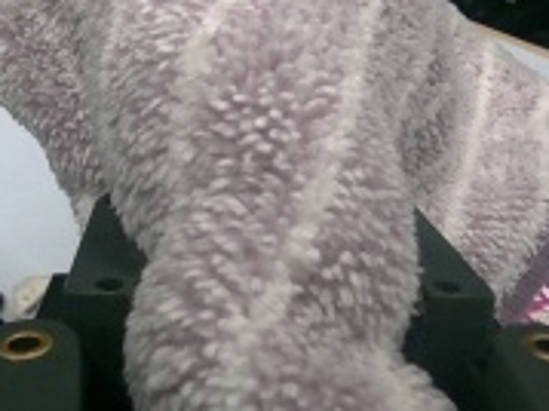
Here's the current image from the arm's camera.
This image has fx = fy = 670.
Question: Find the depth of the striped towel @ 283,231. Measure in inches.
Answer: around 2.8 inches

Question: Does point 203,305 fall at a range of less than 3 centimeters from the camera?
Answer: nope

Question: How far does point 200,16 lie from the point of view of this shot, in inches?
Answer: around 3.4 inches

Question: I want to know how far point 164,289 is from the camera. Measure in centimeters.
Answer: around 6.7 centimeters

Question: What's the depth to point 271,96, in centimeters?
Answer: around 7.9 centimeters

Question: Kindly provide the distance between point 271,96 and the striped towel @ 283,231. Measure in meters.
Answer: around 0.018 meters

